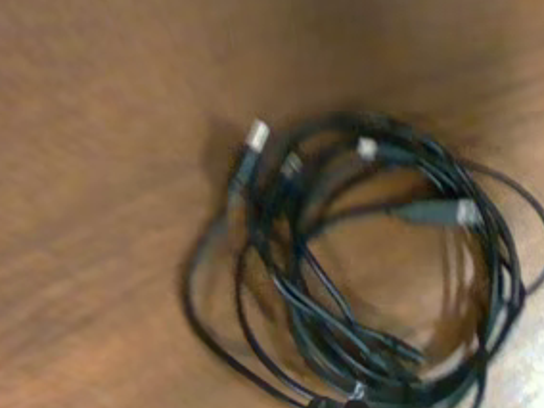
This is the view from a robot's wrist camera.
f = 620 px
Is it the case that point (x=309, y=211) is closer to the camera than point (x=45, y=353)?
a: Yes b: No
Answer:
b
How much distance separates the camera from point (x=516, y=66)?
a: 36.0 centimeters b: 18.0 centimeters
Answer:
a
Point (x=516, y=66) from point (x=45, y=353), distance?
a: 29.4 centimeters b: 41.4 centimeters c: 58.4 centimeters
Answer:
a
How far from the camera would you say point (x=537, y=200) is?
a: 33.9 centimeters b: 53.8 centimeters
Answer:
a
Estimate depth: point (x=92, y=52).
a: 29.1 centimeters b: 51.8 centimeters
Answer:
a
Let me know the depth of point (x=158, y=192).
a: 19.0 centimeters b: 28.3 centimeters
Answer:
b
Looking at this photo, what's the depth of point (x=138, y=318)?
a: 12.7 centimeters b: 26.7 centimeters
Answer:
b
